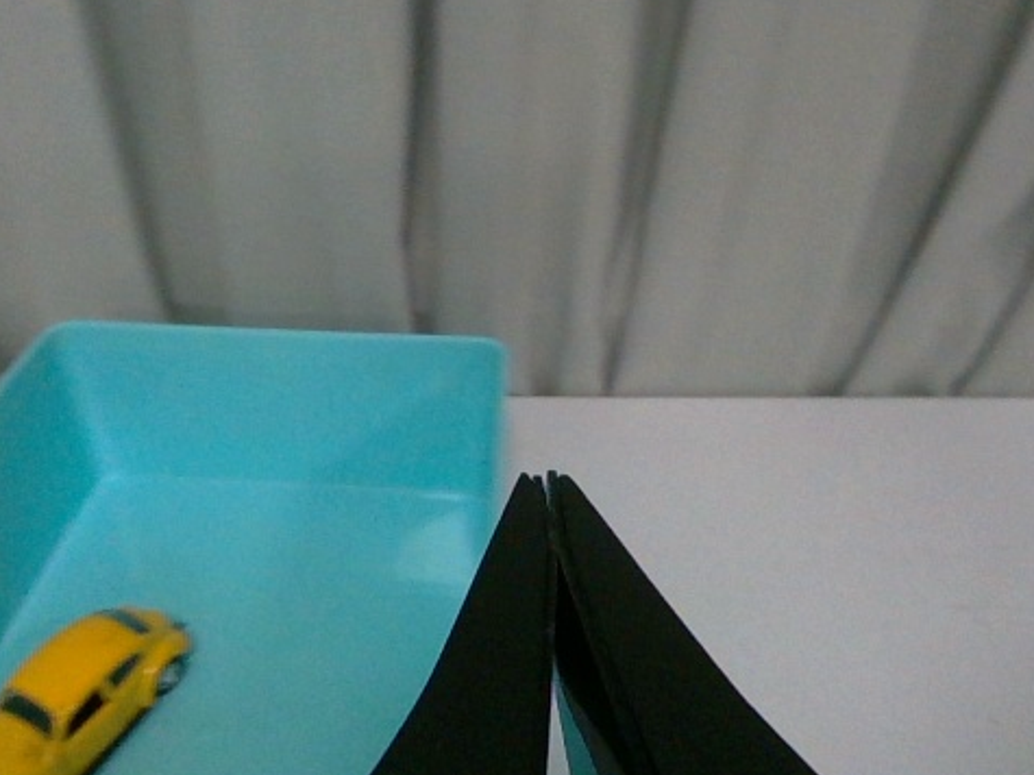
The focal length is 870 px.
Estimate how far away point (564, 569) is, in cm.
8.0
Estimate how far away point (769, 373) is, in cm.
54.6
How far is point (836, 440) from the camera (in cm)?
52.7
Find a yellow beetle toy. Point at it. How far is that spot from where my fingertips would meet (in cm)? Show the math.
Where the fingertips would meet: at (526, 481), depth ≈ 10.2 cm
Yellow beetle toy: at (66, 708), depth ≈ 32.8 cm
Forward = object depth - fingertip depth = 32.8 - 10.2 = 22.6 cm
Right of the fingertips ≈ -15.5 cm
Down from the fingertips ≈ 13.5 cm
Straight-line distance = √(forward² + right² + down²) = √(22.6² + (-15.5)² + 13.5²) = 30.5 cm
